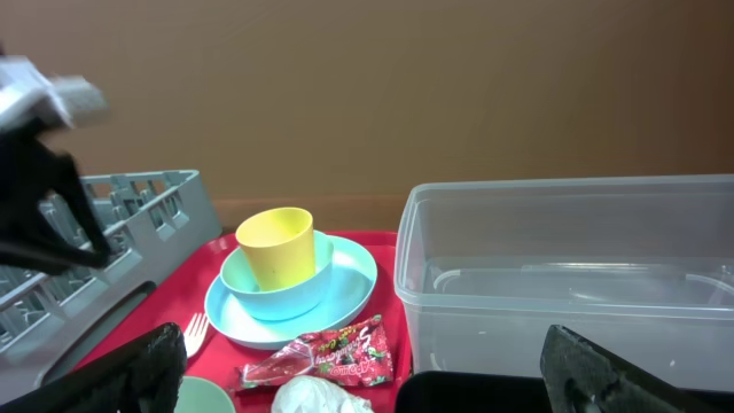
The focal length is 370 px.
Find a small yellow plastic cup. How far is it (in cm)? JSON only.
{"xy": [273, 234], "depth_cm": 37.3}
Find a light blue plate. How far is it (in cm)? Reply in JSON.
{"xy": [260, 334], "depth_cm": 34.8}
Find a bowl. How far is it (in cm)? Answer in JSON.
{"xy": [279, 304], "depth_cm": 34.5}
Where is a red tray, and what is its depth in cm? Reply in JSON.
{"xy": [174, 302], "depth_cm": 41.9}
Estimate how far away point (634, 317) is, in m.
0.208
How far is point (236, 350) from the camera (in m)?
0.344
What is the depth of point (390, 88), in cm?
56.6
